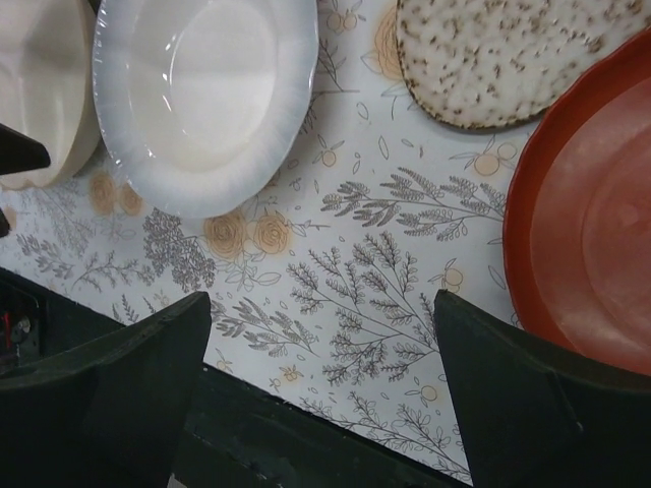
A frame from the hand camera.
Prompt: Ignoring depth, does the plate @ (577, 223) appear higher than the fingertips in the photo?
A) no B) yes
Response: B

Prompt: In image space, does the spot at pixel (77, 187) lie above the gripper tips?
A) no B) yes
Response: B

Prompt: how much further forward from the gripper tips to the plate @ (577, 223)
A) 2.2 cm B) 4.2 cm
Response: B

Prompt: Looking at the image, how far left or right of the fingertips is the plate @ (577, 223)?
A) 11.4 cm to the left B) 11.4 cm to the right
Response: B

